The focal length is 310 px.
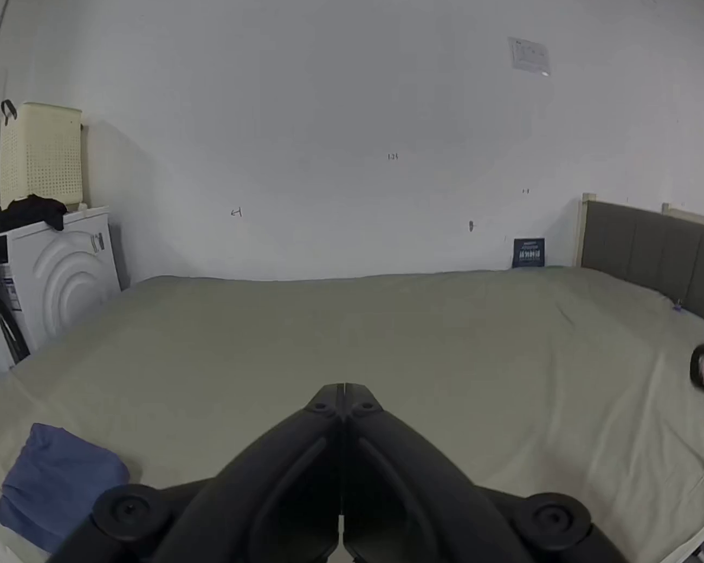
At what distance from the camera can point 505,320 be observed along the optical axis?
0.772 m

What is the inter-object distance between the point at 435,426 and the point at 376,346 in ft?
0.880

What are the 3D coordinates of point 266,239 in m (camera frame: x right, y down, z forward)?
(-0.349, -0.169, 1.219)

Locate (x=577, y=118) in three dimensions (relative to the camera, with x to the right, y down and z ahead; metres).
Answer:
(1.088, -0.752, 1.067)

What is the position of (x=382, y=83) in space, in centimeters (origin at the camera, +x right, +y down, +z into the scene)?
(12.2, -77.7, 103.8)

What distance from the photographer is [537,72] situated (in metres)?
1.005

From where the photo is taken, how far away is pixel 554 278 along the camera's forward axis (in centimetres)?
104.3

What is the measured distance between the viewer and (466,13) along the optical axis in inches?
36.52

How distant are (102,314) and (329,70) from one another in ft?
4.018

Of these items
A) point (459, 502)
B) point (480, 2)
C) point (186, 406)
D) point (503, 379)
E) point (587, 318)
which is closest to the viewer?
point (459, 502)

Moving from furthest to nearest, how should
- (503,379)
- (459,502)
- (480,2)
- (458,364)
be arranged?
(480,2)
(458,364)
(503,379)
(459,502)

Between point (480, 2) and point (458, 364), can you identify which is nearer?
point (458, 364)

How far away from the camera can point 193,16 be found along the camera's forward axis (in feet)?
2.914

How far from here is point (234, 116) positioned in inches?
41.76

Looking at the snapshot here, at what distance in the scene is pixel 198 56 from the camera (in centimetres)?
96.0

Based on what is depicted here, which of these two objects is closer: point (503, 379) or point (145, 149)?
point (503, 379)

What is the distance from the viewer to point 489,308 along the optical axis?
33.53 inches

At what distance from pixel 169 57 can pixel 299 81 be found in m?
0.637

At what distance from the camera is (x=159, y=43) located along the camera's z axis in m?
0.917

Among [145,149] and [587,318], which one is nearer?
[587,318]

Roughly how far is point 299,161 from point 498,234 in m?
0.896

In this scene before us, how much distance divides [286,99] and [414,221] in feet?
2.341

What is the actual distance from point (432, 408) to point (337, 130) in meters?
1.024
